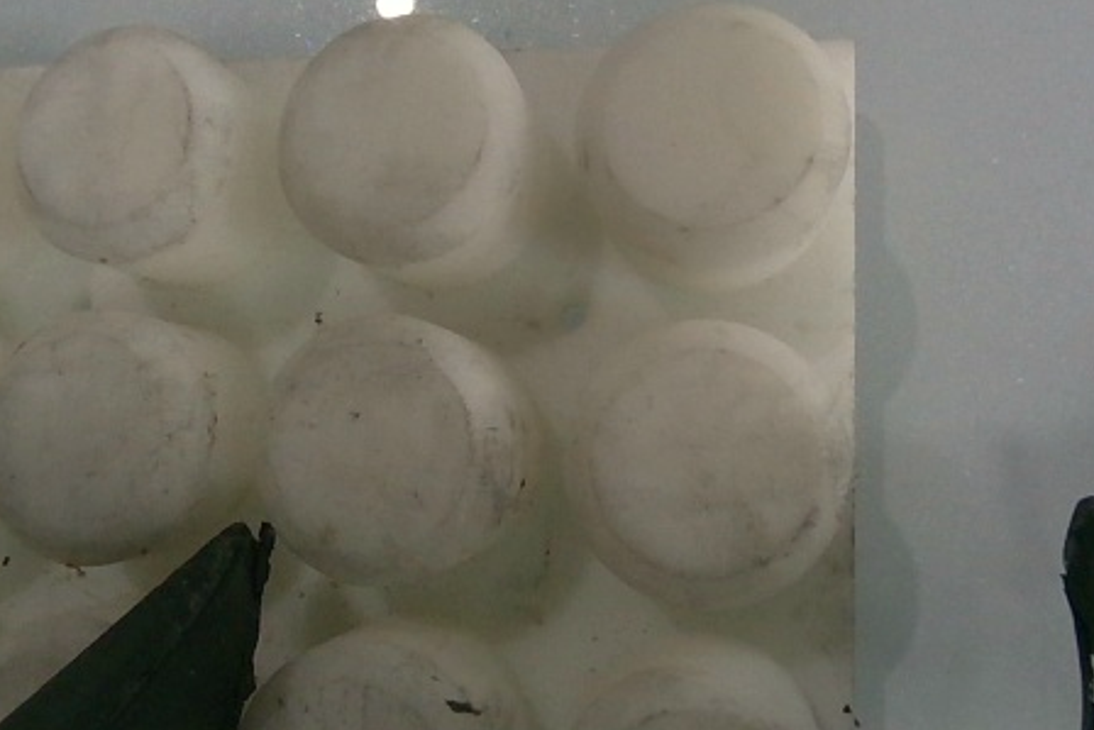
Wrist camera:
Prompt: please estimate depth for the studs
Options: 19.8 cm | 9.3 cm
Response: 9.3 cm

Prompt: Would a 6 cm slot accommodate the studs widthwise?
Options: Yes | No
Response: Yes

